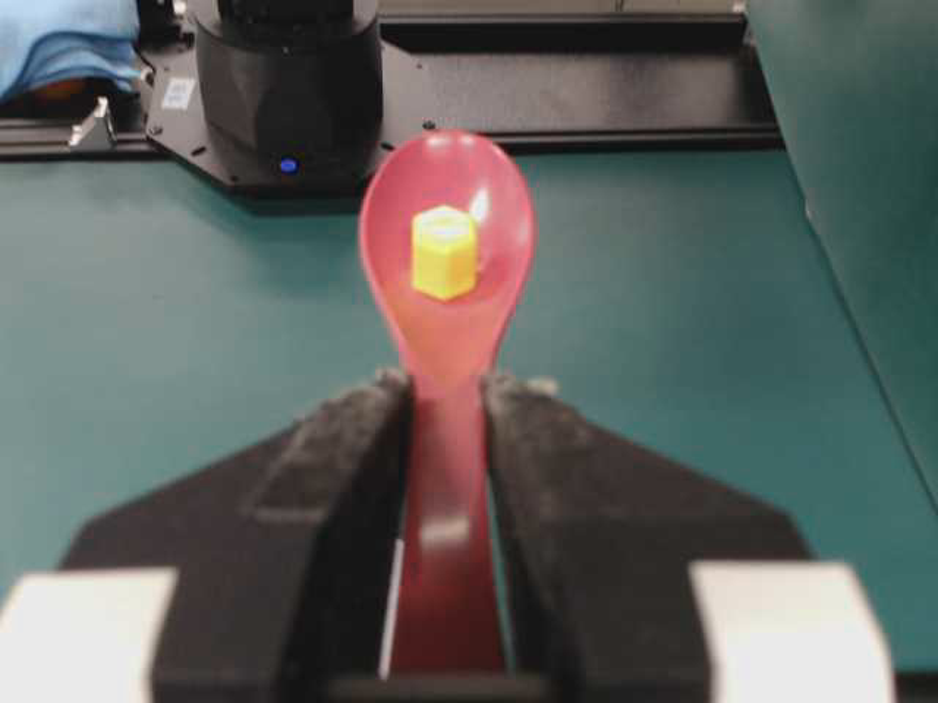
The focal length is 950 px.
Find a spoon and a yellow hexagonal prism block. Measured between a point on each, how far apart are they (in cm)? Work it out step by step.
Spoon: at (446, 340), depth ≈ 18.3 cm
Yellow hexagonal prism block: at (443, 249), depth ≈ 19.1 cm
Offset in the image plane ≈ 1.8 cm
Depth offset = 19.1 - 18.3 = 0.8 cm
Distance = √(offset in the image plane² + depth offset²) = √(1.8² + 0.8²) = 2.0 cm
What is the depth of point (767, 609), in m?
0.076
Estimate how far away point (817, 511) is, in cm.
49.6
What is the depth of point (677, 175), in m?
0.679
